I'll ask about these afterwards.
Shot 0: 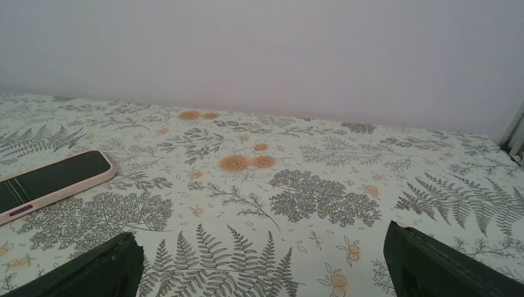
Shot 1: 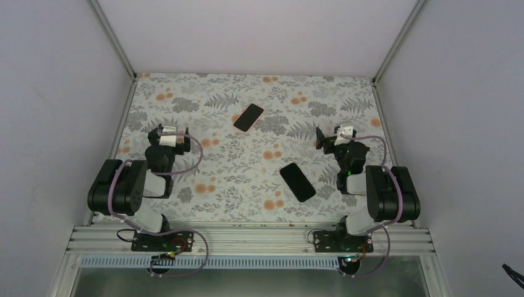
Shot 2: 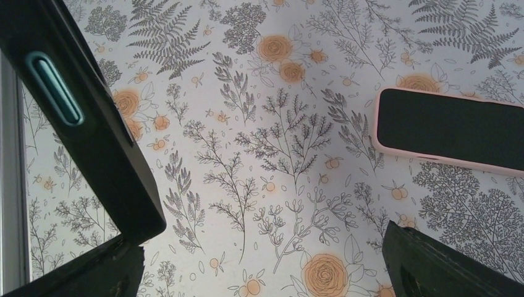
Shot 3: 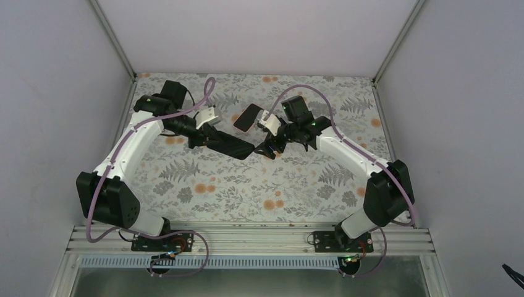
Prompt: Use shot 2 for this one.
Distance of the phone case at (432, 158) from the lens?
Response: The depth is 25.6 cm.

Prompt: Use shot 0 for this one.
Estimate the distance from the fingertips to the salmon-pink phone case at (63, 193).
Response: About 30.9 cm from the salmon-pink phone case at (63, 193).

